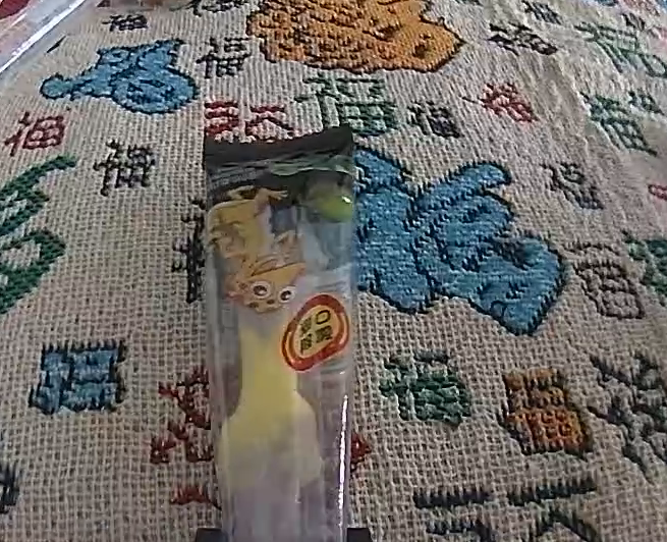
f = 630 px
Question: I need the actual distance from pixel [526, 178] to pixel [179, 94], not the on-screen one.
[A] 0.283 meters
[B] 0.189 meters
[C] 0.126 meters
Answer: [C] 0.126 meters

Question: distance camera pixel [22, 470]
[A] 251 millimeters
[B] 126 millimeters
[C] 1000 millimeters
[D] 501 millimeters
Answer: [B] 126 millimeters

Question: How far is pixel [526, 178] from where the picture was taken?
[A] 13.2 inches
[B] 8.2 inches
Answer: [B] 8.2 inches

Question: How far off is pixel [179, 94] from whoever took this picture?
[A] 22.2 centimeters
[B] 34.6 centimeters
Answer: [A] 22.2 centimeters

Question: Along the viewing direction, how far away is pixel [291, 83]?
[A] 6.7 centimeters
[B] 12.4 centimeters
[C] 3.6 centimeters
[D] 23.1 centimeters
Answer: [D] 23.1 centimeters

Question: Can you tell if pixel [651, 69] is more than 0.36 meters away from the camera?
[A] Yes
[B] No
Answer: [B] No

